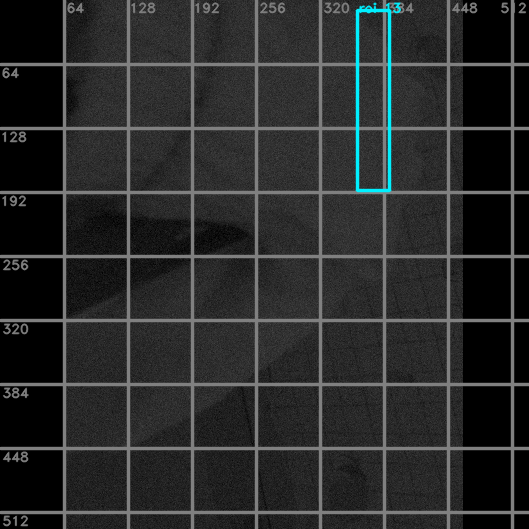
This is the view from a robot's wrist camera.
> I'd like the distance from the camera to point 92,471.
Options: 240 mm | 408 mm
408 mm
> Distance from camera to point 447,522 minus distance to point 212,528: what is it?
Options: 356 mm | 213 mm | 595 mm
356 mm
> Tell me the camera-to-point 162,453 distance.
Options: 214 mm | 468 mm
468 mm
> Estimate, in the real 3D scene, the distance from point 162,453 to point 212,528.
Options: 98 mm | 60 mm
98 mm
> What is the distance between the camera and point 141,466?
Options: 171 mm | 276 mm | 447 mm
447 mm
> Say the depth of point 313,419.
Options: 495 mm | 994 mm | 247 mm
994 mm
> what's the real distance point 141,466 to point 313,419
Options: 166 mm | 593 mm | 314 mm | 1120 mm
593 mm
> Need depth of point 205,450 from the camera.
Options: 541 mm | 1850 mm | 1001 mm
1001 mm
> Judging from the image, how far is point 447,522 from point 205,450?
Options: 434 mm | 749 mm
434 mm
